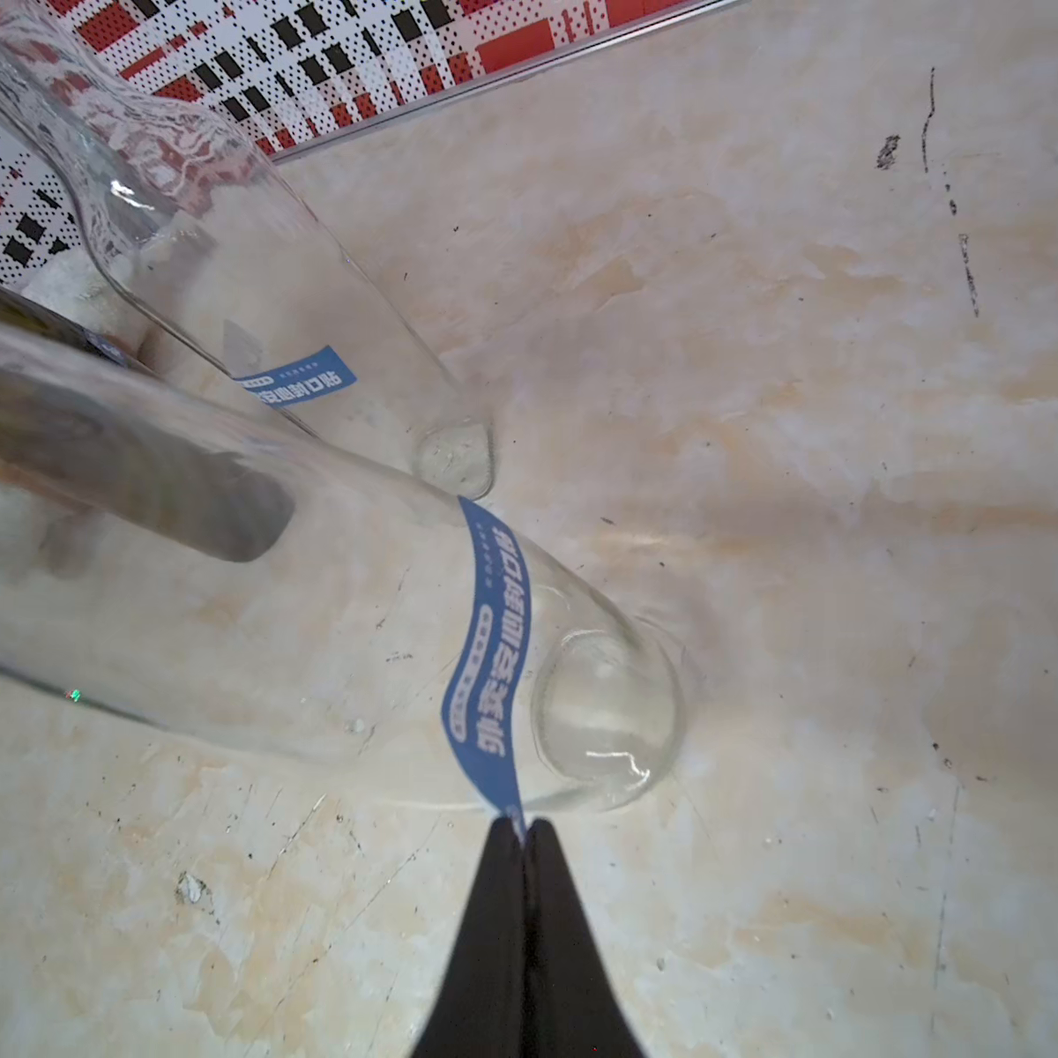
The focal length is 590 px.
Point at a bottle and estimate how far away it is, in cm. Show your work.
Pixel: (212, 248)
Opposite edges: (123, 293), (270, 164)
Apparent size = sqrt((270 - 123)^2 + (293 - 164)^2) = 196 px
Physical size ≈ 6.4 cm
Depth = focal length * physical size / apparent size = 590 * 6.4 / 196 = 19.3 cm
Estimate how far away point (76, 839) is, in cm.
37.8
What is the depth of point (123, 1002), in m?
0.318
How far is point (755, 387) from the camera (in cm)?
28.6
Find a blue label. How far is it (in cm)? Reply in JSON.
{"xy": [313, 376], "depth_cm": 23.2}
